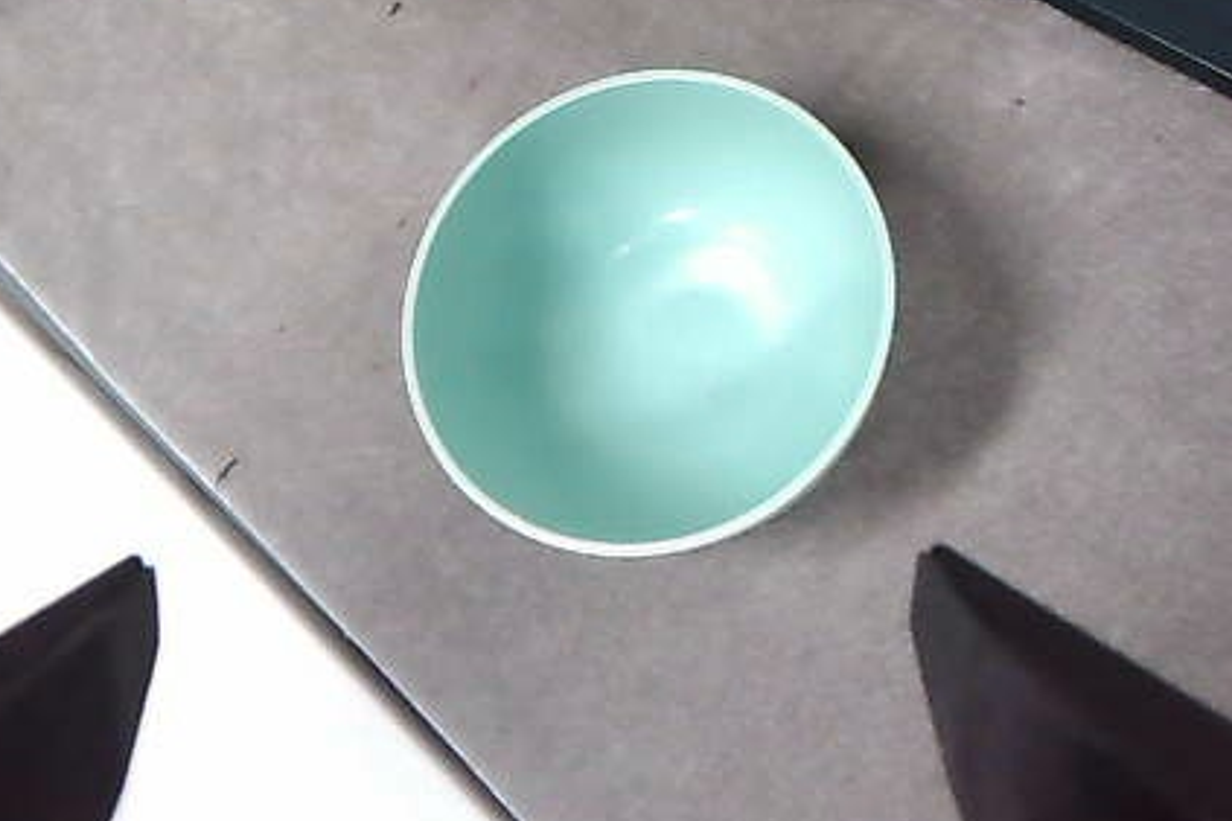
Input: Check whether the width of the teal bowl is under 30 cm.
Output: yep
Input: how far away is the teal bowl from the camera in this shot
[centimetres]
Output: 36.2
